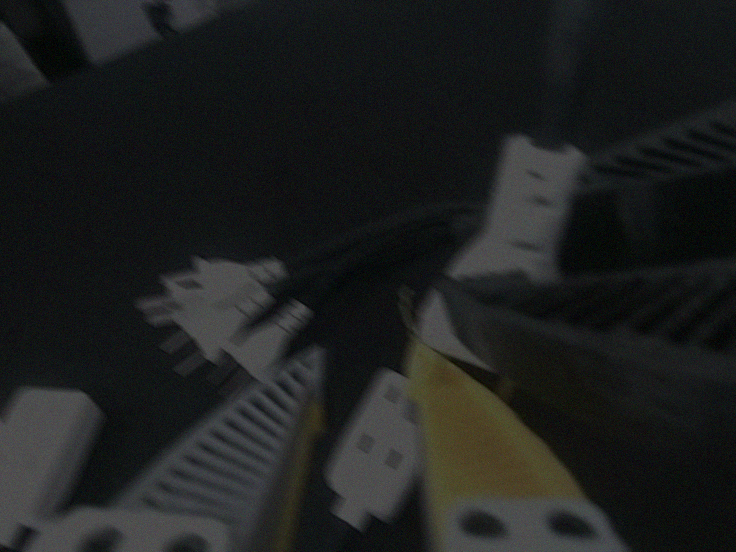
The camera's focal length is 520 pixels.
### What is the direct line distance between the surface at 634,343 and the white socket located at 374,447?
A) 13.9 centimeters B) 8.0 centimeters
A)

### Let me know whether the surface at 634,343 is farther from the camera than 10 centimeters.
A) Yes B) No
B)

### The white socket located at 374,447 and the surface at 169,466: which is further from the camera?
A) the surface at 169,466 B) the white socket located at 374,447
B)

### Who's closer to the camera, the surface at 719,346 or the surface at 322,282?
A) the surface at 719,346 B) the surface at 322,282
A)

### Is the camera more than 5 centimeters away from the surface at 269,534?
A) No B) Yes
B)

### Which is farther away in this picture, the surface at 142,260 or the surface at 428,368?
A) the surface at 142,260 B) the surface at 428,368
A)

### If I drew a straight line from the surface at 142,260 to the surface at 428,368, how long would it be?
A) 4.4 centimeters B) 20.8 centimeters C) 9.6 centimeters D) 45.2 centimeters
B)

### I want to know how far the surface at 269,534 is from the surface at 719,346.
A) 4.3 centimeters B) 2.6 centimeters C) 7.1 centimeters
C)

